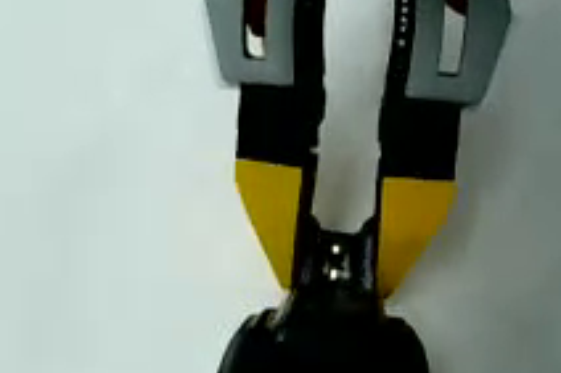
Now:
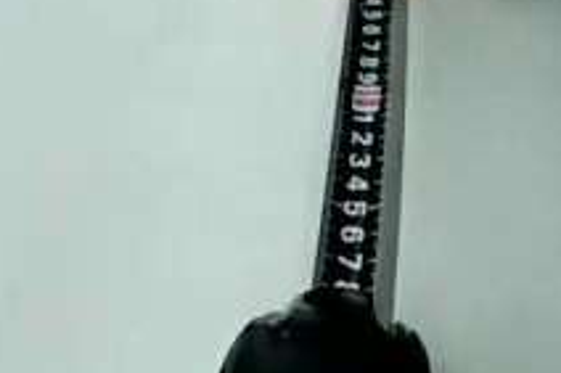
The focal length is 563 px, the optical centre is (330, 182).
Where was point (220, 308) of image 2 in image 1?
[207, 308]
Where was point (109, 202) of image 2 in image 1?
[92, 198]
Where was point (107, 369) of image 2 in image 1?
[95, 367]
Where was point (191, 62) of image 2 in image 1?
[171, 52]
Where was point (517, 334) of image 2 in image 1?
[504, 324]
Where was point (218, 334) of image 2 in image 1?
[205, 330]
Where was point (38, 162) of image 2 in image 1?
[19, 159]
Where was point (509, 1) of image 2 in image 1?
out of view
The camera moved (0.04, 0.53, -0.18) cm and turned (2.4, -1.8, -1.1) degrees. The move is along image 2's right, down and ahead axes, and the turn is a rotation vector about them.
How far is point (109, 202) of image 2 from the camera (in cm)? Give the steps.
In image 1: (92, 198)
Lens distortion: too large to triangulate
Estimated depth ≈ 22.0 cm
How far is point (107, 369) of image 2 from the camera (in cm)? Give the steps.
In image 1: (95, 367)
Lens distortion: too large to triangulate
Estimated depth ≈ 18.3 cm
